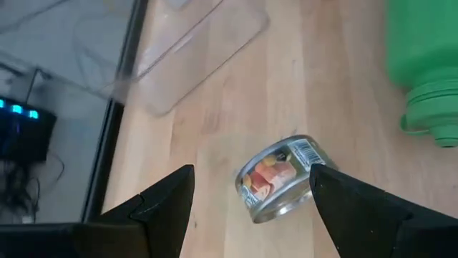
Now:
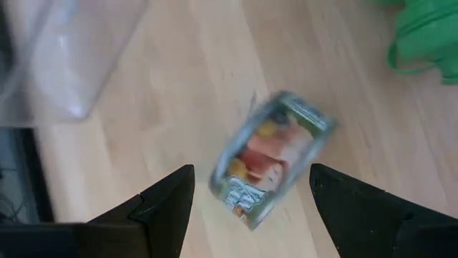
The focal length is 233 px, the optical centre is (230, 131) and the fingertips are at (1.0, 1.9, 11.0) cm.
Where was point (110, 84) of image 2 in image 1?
[192, 95]
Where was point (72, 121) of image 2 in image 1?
[153, 114]
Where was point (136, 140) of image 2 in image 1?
[195, 140]
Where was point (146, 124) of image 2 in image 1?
[207, 130]
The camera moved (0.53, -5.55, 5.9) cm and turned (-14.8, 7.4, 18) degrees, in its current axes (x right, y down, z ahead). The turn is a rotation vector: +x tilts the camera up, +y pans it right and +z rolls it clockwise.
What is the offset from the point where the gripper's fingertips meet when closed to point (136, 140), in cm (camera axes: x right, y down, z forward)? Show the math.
In image 1: (195, 140)
Lens distortion: small
Without the rotation = (195, 140) rotated by (14.8, -7.4, -18) degrees = (158, 95)
Shift in y = 95 - 140 = -45 px
Pixels from centre = 95 - 131 = -36 px
Depth = (focal length · move down - pixels from centre · move ahead) / shift = (233 · (-5.55) - (-36) · 5.9) / (-45) = (-1293.15 - (-212.4)) / (-45) = -1080.75 / (-45) = 24.0 cm
Right of the camera = (x - centre x) · depth / focal length = (136 - 230) · 24.0 / 233 = -9.7 cm
Down from the camera = (y - centre y) · depth / focal length = (140 - 131) · 24.0 / 233 = 0.9 cm
From the fingertips = (right, down, depth) - fingertips = (-9.7, 0.9, 24.0) - (1.0, 1.9, 11.0) = (-10.7, -1.0, 13.0) cm
Between the fingers? no
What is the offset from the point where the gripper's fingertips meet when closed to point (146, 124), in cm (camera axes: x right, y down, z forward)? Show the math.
In image 1: (207, 130)
Lens distortion: small
Without the rotation = (207, 130) rotated by (14.8, -7.4, -18) degrees = (166, 81)
Shift in y = 81 - 124 = -43 px
Pixels from centre = 81 - 131 = -50 px
Depth = (focal length · move down - pixels from centre · move ahead) / shift = (233 · (-5.55) - (-50) · 5.9) / (-43) = (-1293.15 - (-295)) / (-43) = -998.15 / (-43) = 23.2 cm
Right of the camera = (x - centre x) · depth / focal length = (146 - 230) · 23.2 / 233 = -8.4 cm
Down from the camera = (y - centre y) · depth / focal length = (124 - 131) · 23.2 / 233 = -0.7 cm
From the fingertips = (right, down, depth) - fingertips = (-8.4, -0.7, 23.2) - (1.0, 1.9, 11.0) = (-9.4, -2.6, 12.2) cm
Between the fingers? no
